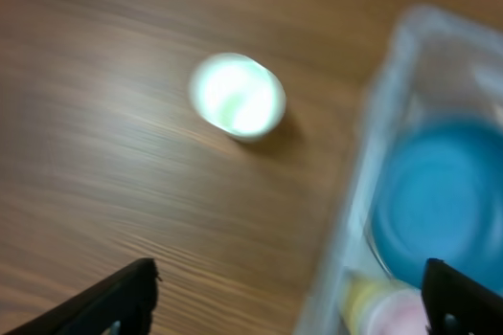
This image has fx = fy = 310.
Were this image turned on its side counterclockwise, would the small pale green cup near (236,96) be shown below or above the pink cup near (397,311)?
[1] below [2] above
[1] below
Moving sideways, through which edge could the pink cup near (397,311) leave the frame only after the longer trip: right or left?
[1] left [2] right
[1] left
